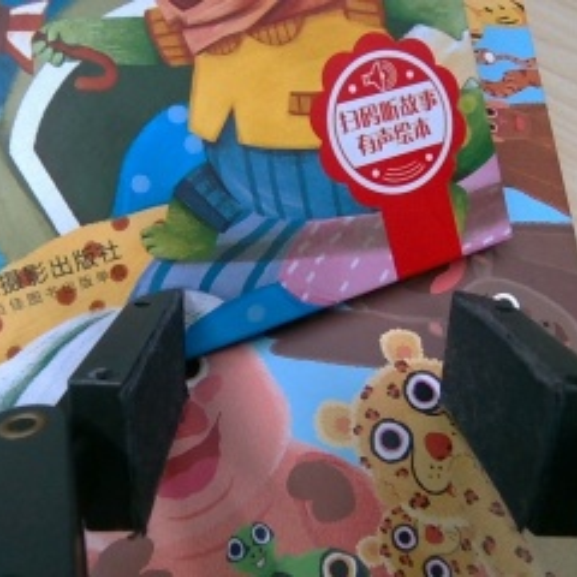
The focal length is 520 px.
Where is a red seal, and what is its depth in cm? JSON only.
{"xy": [385, 119], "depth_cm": 11.9}
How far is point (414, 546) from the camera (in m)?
0.09
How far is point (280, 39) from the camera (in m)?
0.10
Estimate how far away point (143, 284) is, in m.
0.10
